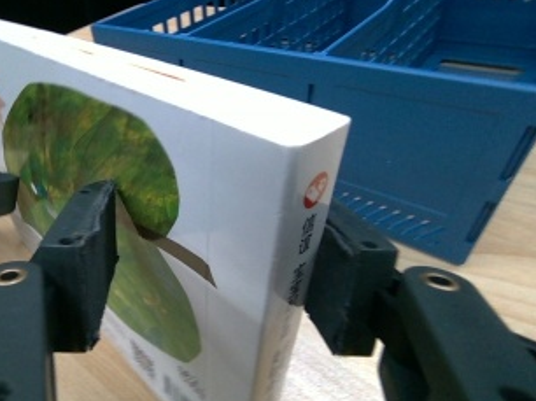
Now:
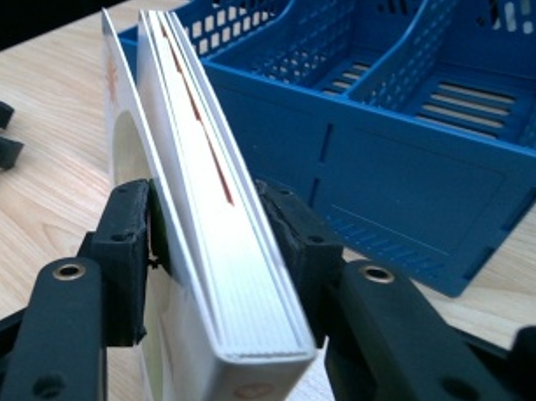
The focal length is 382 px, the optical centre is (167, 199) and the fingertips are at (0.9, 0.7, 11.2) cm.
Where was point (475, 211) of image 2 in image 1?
[470, 161]
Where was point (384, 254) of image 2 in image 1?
[380, 224]
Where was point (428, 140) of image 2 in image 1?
[413, 88]
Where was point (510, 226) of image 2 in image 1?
[509, 175]
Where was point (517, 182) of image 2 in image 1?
[511, 123]
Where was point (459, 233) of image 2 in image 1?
[456, 190]
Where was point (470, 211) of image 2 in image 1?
[465, 162]
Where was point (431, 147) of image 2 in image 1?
[417, 96]
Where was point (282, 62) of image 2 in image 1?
[272, 43]
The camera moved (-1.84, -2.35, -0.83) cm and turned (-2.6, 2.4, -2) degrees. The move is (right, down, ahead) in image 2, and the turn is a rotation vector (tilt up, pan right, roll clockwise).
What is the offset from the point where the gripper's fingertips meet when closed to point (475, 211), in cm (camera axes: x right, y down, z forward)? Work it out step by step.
Match in image 1: (470, 161)
Lens distortion: small
Corrected for the turn = (470, 161) rotated by (2.6, -2.4, 2) degrees = (448, 155)
Disparity in y = 155 - 211 = -56 px
Pixels from centre = 155 - 199 = -44 px
Depth = (focal length × move down - pixels from centre × move ahead) / disparity = (382 × (-2.35) - (-44) × (-0.83)) / (-56) = (-897.7 - 36.52) / (-56) = -934.22 / (-56) = 16.7 cm
Right of the camera = (x - centre x) × depth / focal length = (475 - 167) × 16.7 / 382 = 13.5 cm
Down from the camera = (y - centre y) × depth / focal length = (211 - 199) × 16.7 / 382 = 0.5 cm
Offset = (right, down, depth) - fingertips = (13.5, 0.5, 16.7) - (0.9, 0.7, 11.2) = (12.6, -0.2, 5.5) cm
If I closed now, would that point be between the fingertips? no
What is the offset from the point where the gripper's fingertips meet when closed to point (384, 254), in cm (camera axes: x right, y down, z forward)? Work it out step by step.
Match in image 1: (380, 224)
Lens distortion: small
Corrected for the turn = (380, 224) rotated by (2.6, -2.4, 2) degrees = (358, 213)
Disparity in y = 213 - 254 = -41 px
Pixels from centre = 213 - 199 = 14 px
Depth = (focal length × move down - pixels from centre × move ahead) / disparity = (382 × (-2.35) - 14 × (-0.83)) / (-41) = (-897.7 - (-11.62)) / (-41) = -886.08 / (-41) = 21.6 cm
Right of the camera ≈ 12.4 cm
Down from the camera ≈ 3.2 cm
Offset = (right, down, depth) - fingertips = (12.4, 3.2, 21.6) - (0.9, 0.7, 11.2) = (11.5, 2.5, 10.4) cm
If I closed now, would that point be between the fingertips? no
